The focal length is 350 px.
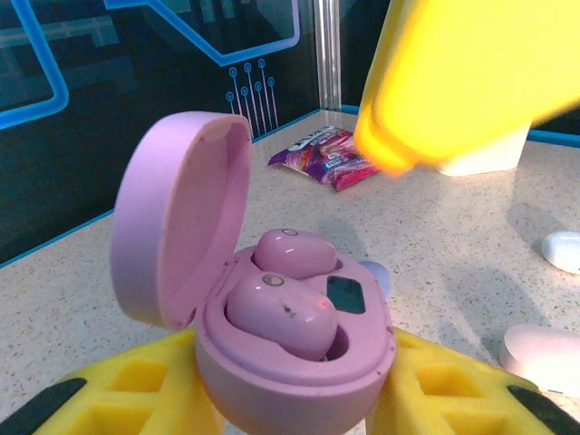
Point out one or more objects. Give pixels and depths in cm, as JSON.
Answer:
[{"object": "pink pebble-shaped plastic charging case", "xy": [299, 367], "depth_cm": 5.4}]

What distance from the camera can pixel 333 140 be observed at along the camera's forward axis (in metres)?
0.537

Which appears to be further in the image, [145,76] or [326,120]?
[326,120]

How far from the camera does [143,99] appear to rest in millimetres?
532

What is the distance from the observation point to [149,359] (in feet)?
0.217

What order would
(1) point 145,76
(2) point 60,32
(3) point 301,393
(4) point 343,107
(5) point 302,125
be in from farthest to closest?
(4) point 343,107, (5) point 302,125, (1) point 145,76, (2) point 60,32, (3) point 301,393

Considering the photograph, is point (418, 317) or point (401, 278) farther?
point (401, 278)

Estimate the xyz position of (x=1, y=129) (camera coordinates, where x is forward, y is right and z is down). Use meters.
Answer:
(0.416, -0.344, -0.105)

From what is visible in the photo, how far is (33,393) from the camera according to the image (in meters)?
0.274

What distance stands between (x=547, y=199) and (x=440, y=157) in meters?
0.460

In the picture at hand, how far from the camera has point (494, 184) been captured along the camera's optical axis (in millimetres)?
460

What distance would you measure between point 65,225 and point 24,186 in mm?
76

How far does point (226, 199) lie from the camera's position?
97 millimetres

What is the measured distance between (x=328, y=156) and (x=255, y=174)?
124 millimetres

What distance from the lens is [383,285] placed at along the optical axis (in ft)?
0.974

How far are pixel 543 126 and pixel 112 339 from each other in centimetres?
70.8

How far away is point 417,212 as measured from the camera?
0.425 meters

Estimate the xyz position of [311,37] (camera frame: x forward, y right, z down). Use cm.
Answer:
(75.9, 4.6, -38.8)
